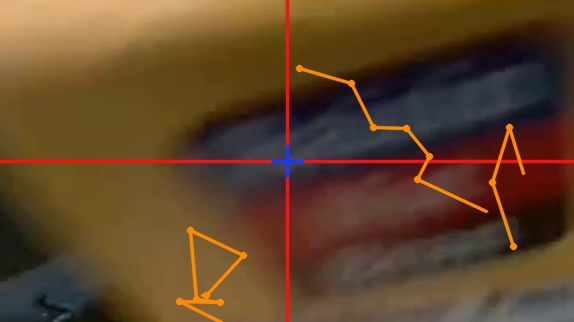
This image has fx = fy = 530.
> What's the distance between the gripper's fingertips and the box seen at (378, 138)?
0.066 meters
